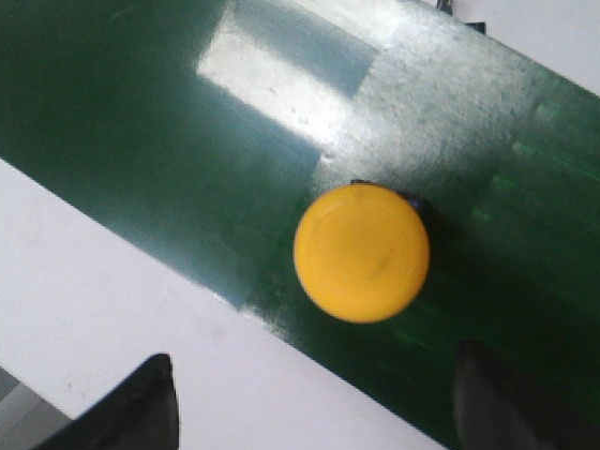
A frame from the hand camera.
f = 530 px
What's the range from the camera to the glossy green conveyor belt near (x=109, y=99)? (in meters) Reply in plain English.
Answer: From where the picture was taken, the glossy green conveyor belt near (x=109, y=99) is about 0.237 m away.
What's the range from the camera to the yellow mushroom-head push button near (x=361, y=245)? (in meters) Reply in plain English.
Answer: From where the picture was taken, the yellow mushroom-head push button near (x=361, y=245) is about 0.144 m away.
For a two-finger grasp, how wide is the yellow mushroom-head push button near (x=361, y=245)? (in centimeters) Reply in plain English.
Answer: The breadth of the yellow mushroom-head push button near (x=361, y=245) is about 3.8 cm.
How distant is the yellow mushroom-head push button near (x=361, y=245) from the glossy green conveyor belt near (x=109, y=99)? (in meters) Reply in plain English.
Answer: The Euclidean distance from the glossy green conveyor belt near (x=109, y=99) to the yellow mushroom-head push button near (x=361, y=245) measures 0.154 m.
